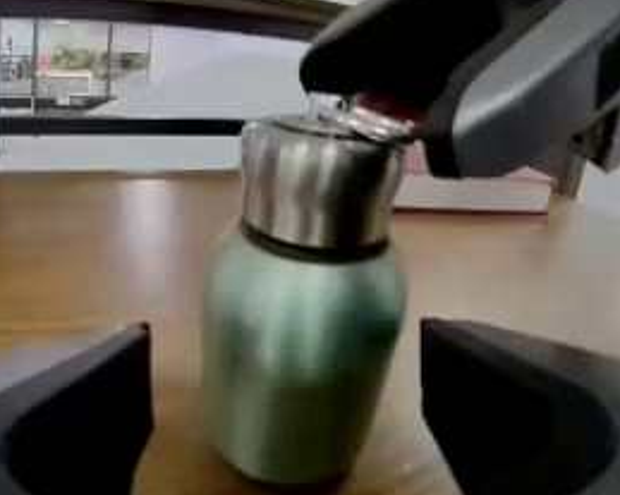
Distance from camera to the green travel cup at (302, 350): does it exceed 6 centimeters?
Yes.

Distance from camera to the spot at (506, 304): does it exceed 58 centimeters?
No.

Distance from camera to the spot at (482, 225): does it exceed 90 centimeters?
No.

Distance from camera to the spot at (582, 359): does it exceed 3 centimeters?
Yes.

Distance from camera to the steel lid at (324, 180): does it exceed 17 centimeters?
No.

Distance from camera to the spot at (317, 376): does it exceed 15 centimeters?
No.

